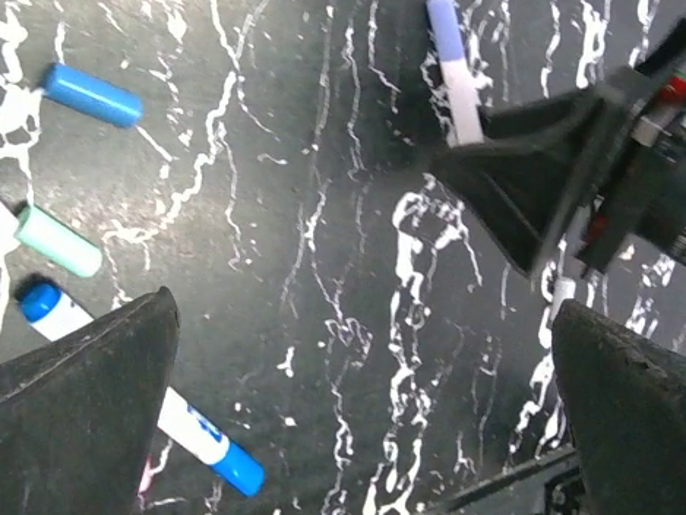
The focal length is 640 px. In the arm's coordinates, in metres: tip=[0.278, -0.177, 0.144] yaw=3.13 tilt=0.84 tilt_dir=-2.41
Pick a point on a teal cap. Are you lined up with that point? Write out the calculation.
Teal cap: pixel (59, 240)
Where the gripper would land if lowered straight down: (153, 187)
Error right in the picture: about -0.038 m
Error up in the picture: about -0.010 m
Picture right, in the arm's axes = (cos(yaw), sin(yaw)) = (cos(3.13), sin(3.13)) = (-1.000, 0.012)
Picture up, in the arm's axes = (-sin(yaw), cos(yaw)) = (-0.012, -1.000)
Move = error right * picture right + error up * picture up = -0.038 * (-1.000, 0.012) + (-0.010) * (-0.012, -1.000) = (0.038, 0.010) m
Goal = tip + move = (0.278, -0.177) + (0.038, 0.010) = (0.316, -0.167) m
Distance to move = sqrt(0.038^2 + 0.010^2) = 0.039 m
Lined up (within 0.02 m)? 0.039 >= 0.02, so no
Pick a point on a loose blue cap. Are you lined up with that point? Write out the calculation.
Loose blue cap: pixel (94, 95)
Where the gripper would land if lowered straight down: (153, 187)
Error right in the picture: about -0.018 m
Error up in the picture: about 0.038 m
Picture right, in the arm's axes = (cos(yaw), sin(yaw)) = (cos(3.13), sin(3.13)) = (-1.000, 0.012)
Picture up, in the arm's axes = (-sin(yaw), cos(yaw)) = (-0.012, -1.000)
Move = error right * picture right + error up * picture up = -0.018 * (-1.000, 0.012) + 0.038 * (-0.012, -1.000) = (0.018, -0.038) m
Goal = tip + move = (0.278, -0.177) + (0.018, -0.038) = (0.296, -0.215) m
Distance to move = sqrt(0.018^2 + (-0.038)^2) = 0.042 m
Lined up (within 0.02 m)? 0.042 >= 0.02, so no
